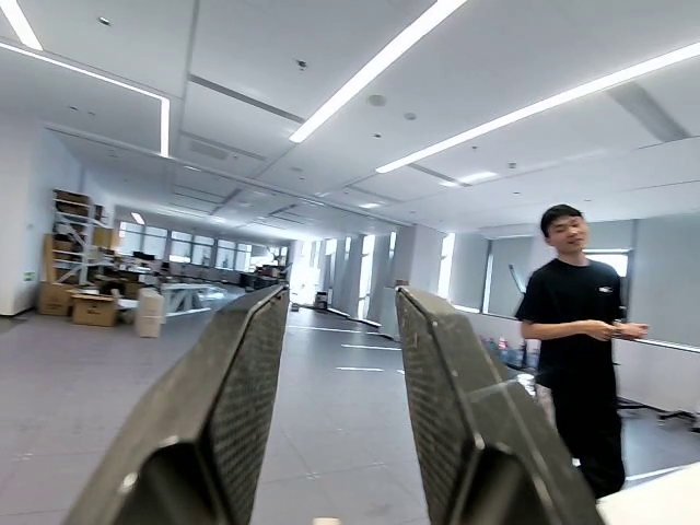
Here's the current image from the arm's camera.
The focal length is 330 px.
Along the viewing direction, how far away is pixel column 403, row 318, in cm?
~8.4cm.
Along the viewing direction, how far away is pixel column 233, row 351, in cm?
~6.4cm.
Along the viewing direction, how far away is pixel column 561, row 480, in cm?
~4.8cm.
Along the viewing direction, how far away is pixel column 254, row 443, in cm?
~7.2cm.
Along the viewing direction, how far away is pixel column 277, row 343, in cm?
~8.7cm.
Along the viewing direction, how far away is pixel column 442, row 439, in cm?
~6.2cm.
